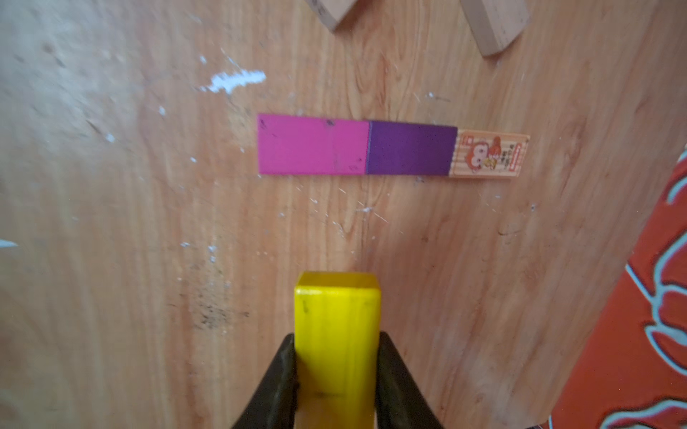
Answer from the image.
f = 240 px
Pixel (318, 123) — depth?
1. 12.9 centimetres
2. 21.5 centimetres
1
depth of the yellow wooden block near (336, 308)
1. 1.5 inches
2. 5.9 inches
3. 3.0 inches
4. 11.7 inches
3
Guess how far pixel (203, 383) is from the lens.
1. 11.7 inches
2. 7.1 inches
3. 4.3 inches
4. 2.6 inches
2
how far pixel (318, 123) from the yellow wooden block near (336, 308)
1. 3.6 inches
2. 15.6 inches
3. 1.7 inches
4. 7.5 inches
1
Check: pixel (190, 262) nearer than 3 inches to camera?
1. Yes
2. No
2
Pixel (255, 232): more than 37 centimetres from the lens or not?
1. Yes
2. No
2
